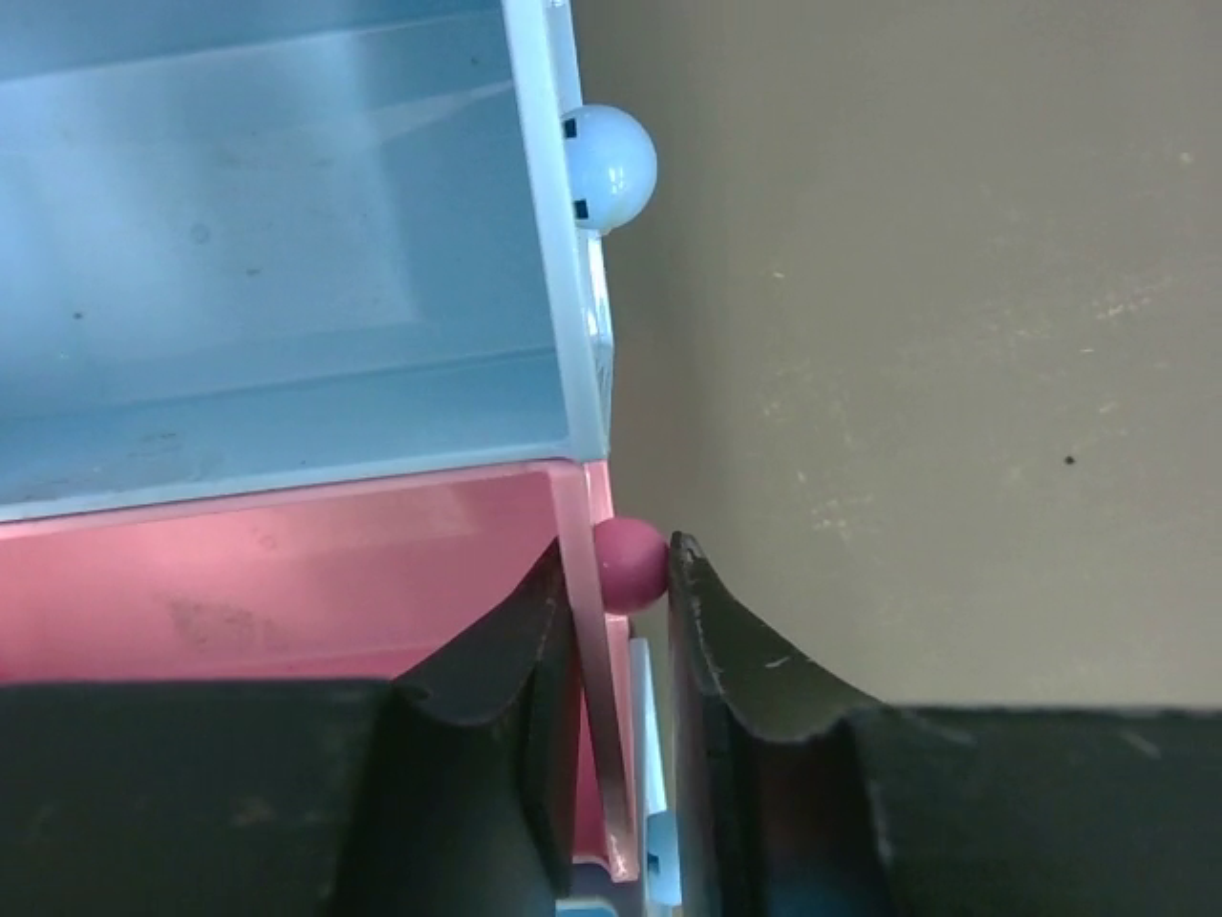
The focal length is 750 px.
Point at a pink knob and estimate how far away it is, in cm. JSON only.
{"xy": [631, 566], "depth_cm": 12.5}
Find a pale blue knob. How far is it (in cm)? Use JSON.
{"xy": [611, 167], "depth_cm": 10.9}
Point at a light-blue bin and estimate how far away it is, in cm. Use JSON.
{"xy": [270, 251], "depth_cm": 16.2}
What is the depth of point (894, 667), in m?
0.190
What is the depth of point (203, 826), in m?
0.031
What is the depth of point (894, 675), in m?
0.191
